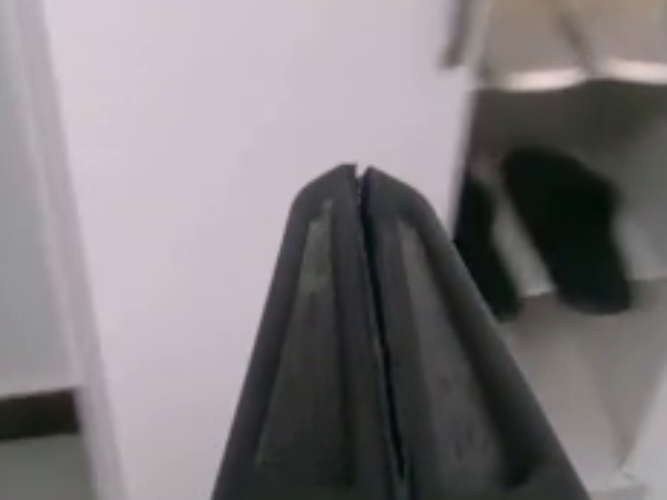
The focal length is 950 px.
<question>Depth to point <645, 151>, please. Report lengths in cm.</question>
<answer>84.3 cm</answer>
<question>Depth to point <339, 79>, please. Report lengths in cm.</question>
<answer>54.4 cm</answer>
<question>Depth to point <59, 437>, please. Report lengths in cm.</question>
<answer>108.8 cm</answer>
